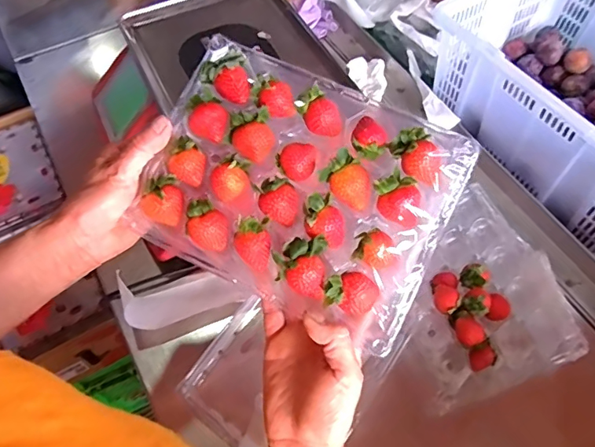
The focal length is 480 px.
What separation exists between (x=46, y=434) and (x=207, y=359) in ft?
1.025

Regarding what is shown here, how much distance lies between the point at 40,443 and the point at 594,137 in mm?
561

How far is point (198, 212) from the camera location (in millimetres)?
368

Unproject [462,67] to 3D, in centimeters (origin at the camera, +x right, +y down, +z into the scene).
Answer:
(22.3, -21.1, 65.4)

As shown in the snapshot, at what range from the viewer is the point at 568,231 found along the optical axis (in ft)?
2.075

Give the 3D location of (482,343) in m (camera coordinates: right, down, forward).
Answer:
(0.200, 0.129, 0.523)

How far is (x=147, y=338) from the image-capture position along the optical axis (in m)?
0.559

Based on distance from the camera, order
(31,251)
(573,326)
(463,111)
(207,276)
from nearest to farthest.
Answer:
1. (31,251)
2. (573,326)
3. (207,276)
4. (463,111)

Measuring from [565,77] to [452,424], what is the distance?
20.16 inches

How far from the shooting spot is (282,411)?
1.165ft

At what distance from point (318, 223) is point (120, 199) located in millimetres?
153

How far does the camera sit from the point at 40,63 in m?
0.822

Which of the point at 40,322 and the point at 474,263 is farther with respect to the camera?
the point at 40,322

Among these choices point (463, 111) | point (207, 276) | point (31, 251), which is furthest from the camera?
point (463, 111)

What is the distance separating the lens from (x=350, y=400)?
0.328m

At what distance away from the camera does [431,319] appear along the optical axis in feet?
1.854

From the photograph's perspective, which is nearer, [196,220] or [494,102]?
[196,220]

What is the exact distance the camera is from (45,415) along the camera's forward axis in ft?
0.818

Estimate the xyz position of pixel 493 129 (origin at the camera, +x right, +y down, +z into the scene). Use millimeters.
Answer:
(263, -126, 652)

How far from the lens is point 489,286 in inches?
22.43

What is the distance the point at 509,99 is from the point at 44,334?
711mm

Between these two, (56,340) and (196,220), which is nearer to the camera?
(196,220)

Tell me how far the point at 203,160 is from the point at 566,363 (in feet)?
1.504
